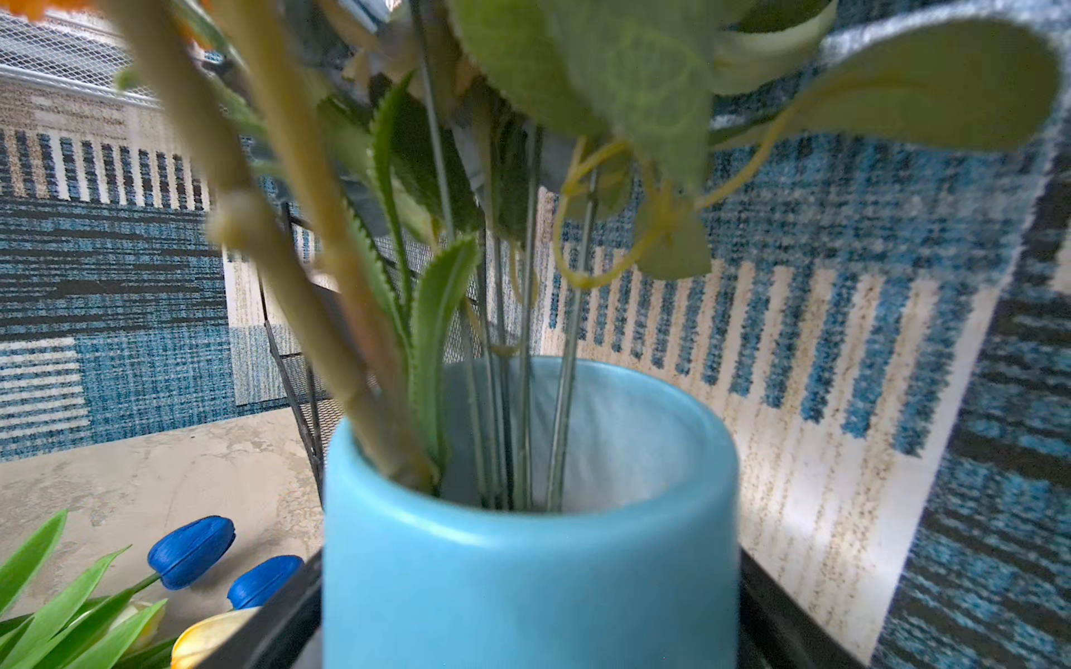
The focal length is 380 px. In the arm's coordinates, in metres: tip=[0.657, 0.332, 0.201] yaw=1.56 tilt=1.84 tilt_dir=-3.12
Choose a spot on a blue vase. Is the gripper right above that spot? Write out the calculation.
Blue vase: at (421, 547)
Spot straight below the gripper: below the image
Error right in the image ≈ -0.017 m
Error up in the image ≈ -0.041 m (measured parallel to the ground, though from here the point appears above the landing spot)
Image right, in the arm's axes = (cos(yaw), sin(yaw)) = (cos(1.56), sin(1.56)) = (0.011, 1.000)
Image up, in the arm's axes = (-sin(yaw), cos(yaw)) = (-1.000, 0.011)
Move = error right × image right + error up × image up = -0.017 × (0.011, 1.000) + (-0.041) × (-1.000, 0.011) = (0.041, -0.017) m
New position = tip + move = (0.657, 0.332) + (0.041, -0.017) = (0.698, 0.315) m
Distance to move = √(0.041² + (-0.017)²) = 0.044 m
Lined up (within 0.02 m)? 0.044 ≥ 0.02, so no
